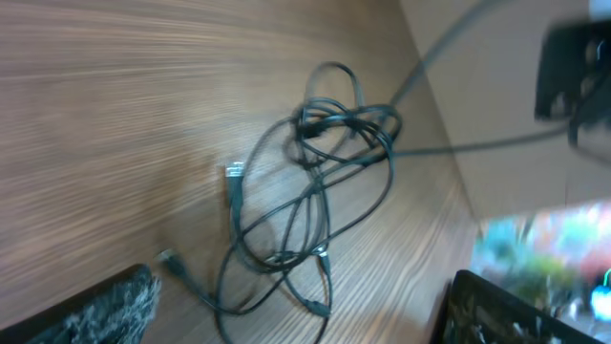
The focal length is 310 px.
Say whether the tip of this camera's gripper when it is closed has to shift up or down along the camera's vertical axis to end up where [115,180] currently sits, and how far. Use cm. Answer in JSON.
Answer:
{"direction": "up", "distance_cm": 2.9}

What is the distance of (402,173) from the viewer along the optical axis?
559 mm

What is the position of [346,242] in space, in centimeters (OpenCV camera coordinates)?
(4.8, 8.4, 37.4)

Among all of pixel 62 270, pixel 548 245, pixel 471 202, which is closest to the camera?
pixel 62 270

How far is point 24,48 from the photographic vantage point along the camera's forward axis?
17.8cm

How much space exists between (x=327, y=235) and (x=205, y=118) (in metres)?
0.183

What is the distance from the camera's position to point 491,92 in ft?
2.645

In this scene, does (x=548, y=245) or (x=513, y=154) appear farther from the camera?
(x=548, y=245)

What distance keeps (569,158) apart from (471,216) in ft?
0.884

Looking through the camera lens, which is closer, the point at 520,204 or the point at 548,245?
the point at 520,204

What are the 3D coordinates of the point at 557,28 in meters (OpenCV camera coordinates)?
(0.176, -0.101, 0.214)

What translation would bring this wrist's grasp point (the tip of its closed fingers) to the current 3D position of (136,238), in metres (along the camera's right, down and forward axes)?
(-0.109, 0.008, 0.103)

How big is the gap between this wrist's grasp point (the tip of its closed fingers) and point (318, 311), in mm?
238

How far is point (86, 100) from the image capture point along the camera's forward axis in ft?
0.643

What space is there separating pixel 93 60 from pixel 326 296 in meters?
0.287

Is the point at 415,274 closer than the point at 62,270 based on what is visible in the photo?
No

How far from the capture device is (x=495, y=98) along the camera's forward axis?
80.5 centimetres

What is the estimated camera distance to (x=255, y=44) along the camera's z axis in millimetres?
336

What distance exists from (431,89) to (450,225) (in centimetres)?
39.5

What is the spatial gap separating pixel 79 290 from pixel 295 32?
359mm

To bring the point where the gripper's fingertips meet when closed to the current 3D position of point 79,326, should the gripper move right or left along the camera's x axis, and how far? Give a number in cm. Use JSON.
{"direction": "left", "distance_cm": 4.7}

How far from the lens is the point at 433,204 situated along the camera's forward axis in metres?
0.650

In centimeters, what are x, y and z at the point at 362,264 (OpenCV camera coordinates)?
(7.0, 11.5, 39.0)

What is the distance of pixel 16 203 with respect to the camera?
160mm

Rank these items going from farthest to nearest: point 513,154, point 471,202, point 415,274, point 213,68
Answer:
point 471,202 > point 513,154 > point 415,274 > point 213,68

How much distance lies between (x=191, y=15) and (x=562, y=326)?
0.319 metres

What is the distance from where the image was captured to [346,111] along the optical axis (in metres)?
0.455
